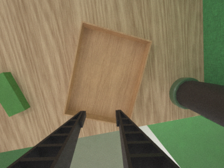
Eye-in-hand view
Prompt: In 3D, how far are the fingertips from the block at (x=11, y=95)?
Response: About 10.5 in

